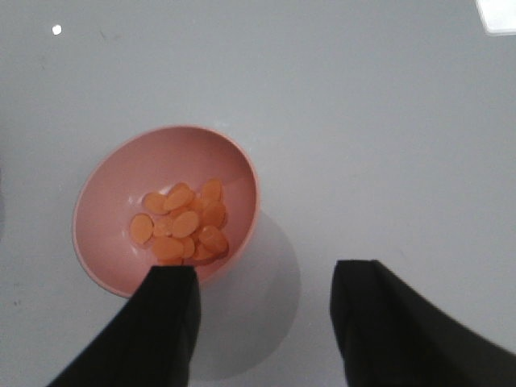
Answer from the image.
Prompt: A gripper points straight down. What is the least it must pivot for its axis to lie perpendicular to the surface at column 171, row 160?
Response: 62°

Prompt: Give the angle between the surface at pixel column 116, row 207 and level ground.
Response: 61°

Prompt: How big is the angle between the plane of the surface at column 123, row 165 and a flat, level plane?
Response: 66°

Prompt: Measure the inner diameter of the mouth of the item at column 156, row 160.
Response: 13 cm

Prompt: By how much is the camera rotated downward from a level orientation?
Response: 62°

